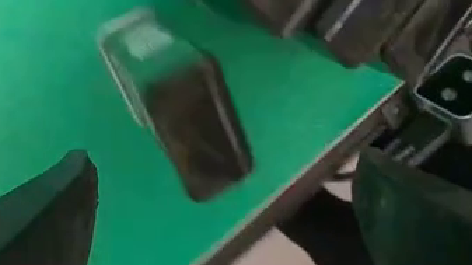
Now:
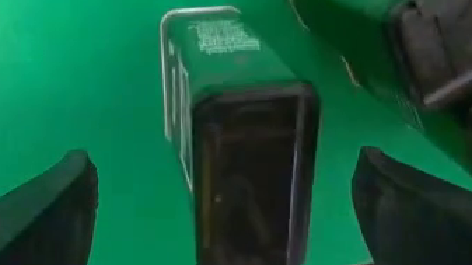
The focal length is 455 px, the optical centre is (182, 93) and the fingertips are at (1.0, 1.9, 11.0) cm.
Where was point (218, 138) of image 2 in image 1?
[166, 113]
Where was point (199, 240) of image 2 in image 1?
[183, 180]
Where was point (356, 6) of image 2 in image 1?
out of view
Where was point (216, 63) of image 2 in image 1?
[148, 64]
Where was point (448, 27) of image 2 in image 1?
out of view
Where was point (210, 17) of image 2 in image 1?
[132, 26]
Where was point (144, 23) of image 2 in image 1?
[85, 41]
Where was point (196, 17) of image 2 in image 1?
[122, 30]
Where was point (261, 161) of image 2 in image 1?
[197, 115]
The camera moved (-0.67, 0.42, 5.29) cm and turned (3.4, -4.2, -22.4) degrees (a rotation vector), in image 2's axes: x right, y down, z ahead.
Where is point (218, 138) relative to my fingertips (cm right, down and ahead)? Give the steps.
Match in image 1: (166, 113)
Lens distortion: small
Corrected for the turn = (166, 113) rotated by (-3.4, 4.2, 22.4) degrees = (187, 138)
Disparity in x = 187 - 218 = -31 px
Pixels from centre = 187 - 182 = 5 px
Depth = (focal length * move right - pixels from centre * move ahead) / disparity = (455 * (-0.67) - 5 * 5.29) / (-31) = (-304.85 - 26.45) / (-31) = -331.3 / (-31) = 10.7 cm
Right of the camera = (x - centre x) * depth / focal length = (218 - 182) * 10.7 / 455 = 0.8 cm
Down from the camera = (y - centre y) * depth / focal length = (138 - 93) * 10.7 / 455 = 1.1 cm
From the fingertips = (right, down, depth) - fingertips = (0.8, 1.1, 10.7) - (1.0, 1.9, 11.0) = (-0.2, -0.8, -0.3) cm
If I closed now, would that point be between the fingertips? yes
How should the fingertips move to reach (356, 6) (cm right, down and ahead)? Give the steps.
Match in image 1: out of view, so can't triangulate
Depth ≈ 11.9 cm
Right of the camera = (x - centre x) * depth / focal length = (356 - 182) * 11.9 / 455 = 4.6 cm
Down from the camera = (y - centre y) * depth / focal length = (6 - 93) * 11.9 / 455 = -2.3 cm
From the fingertips = (right, down, depth) - fingertips = (4.6, -2.3, 11.9) - (1.0, 1.9, 11.0) = (3.6, -4.2, 0.9) cm
If I closed now, would that point be between the fingertips? no
